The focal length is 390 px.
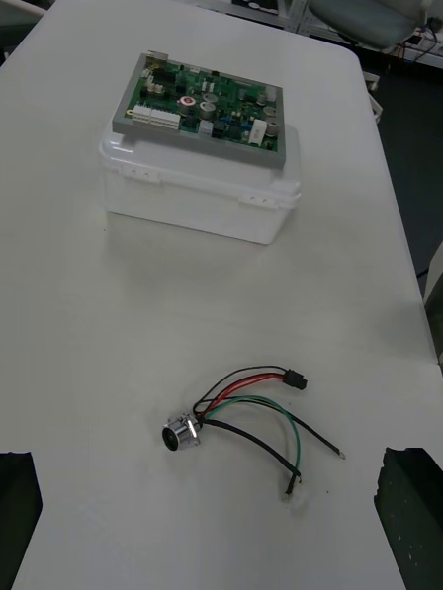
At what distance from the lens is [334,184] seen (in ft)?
2.216

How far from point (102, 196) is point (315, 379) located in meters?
0.375

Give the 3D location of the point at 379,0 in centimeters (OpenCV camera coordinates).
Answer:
(86.5, -161.9, 208.2)

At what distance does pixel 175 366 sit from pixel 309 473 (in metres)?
0.175

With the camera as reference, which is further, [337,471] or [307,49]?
[307,49]

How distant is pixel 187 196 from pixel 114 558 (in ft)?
1.243

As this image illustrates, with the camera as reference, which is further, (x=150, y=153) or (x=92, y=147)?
(x=92, y=147)

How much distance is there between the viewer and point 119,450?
14.45 inches

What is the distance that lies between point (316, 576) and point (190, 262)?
0.358 meters

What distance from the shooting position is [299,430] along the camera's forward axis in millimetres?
415

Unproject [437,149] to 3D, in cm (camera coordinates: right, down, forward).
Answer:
(131.0, -88.4, 232.8)

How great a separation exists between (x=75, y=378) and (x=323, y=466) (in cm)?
27.0

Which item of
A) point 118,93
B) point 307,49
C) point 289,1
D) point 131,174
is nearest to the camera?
point 131,174

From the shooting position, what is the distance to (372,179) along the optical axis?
71.2cm

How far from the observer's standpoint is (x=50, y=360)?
40.0cm

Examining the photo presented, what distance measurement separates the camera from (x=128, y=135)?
1.440ft

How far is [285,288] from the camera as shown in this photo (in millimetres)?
520

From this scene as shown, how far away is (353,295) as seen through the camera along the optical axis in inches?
21.22

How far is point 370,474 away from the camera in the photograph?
1.330 feet

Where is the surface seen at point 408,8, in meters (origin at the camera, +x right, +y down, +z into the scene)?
(0.989, -1.517, 2.007)

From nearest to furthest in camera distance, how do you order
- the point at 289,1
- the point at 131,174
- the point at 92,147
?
the point at 131,174, the point at 92,147, the point at 289,1

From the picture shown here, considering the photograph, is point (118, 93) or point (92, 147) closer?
point (92, 147)

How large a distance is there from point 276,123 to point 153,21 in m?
0.648
